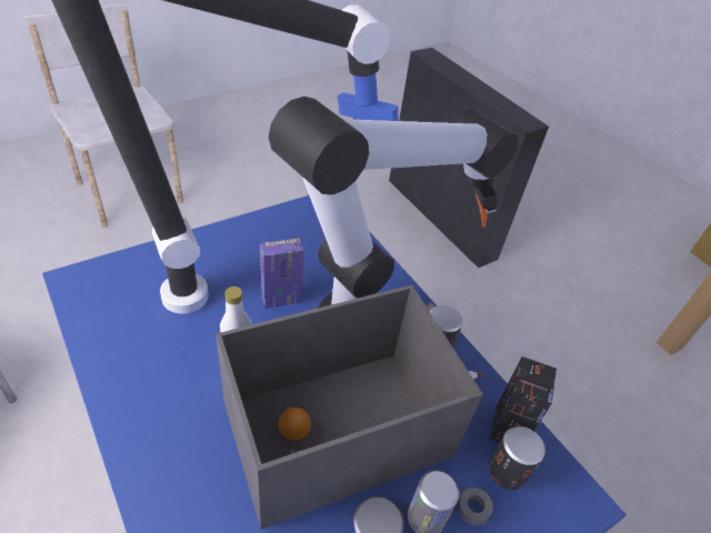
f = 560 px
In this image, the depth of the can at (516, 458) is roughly 97 centimetres.
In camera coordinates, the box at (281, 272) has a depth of 123 centimetres.
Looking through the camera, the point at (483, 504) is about 100 centimetres away.
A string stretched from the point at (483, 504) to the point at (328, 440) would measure 31 centimetres.
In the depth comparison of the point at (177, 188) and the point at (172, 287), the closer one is the point at (172, 287).
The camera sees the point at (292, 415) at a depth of 103 centimetres.
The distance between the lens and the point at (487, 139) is 118 centimetres.
